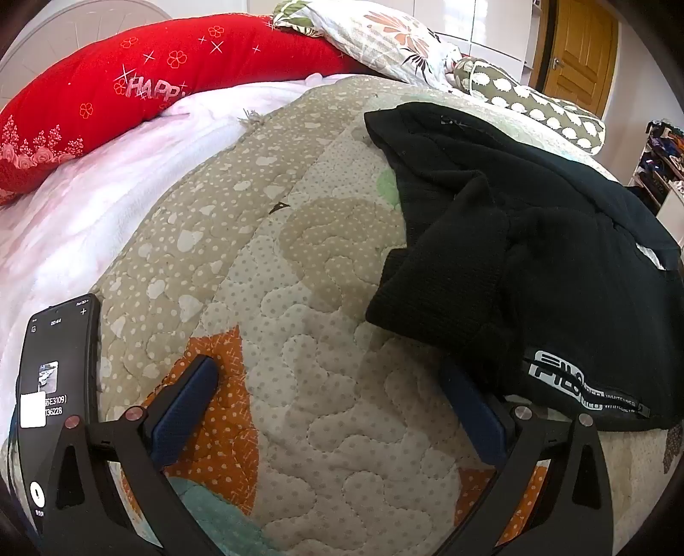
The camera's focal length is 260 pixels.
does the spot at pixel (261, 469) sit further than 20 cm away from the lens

no

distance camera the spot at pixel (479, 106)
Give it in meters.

I'd say 0.37 m.

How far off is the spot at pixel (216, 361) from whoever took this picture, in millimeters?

About 101 mm.

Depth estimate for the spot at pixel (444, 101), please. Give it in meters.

0.34 m or so.

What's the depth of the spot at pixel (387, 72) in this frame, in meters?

Roughly 0.42 m from the viewpoint.

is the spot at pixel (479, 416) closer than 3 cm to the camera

no

